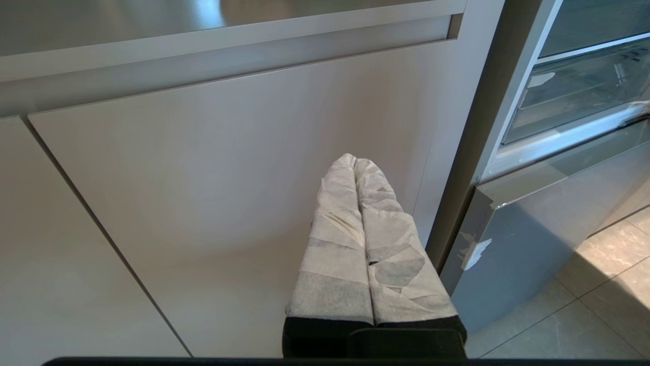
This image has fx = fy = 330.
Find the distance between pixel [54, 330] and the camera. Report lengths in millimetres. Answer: 430 mm
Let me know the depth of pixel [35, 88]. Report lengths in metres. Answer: 0.269 m
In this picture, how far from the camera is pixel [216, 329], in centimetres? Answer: 60.5 cm
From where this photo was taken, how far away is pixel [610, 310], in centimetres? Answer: 133.3 cm
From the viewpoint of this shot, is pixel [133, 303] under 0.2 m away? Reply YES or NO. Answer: NO
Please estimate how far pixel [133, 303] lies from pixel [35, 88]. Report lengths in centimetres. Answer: 31.4 cm
